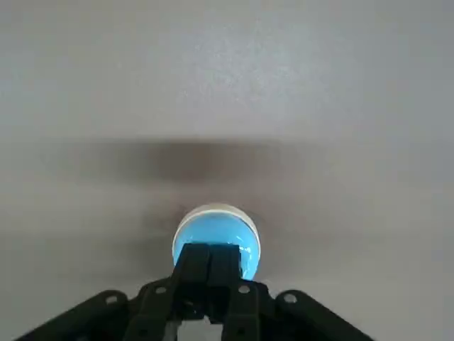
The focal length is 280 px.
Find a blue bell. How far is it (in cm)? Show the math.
Location: (216, 233)
Edges: (177, 230), (260, 246)
Span in the image = √((260 − 177)² + (246 − 230)²) = 85 px
Real span ≈ 5.7 cm
Distance = focal length × real span / span in the image = 280 × 5.7 / 85 = 18.8 cm
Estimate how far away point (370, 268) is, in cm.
20.9
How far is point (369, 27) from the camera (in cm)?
17.5
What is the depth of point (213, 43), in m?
0.176
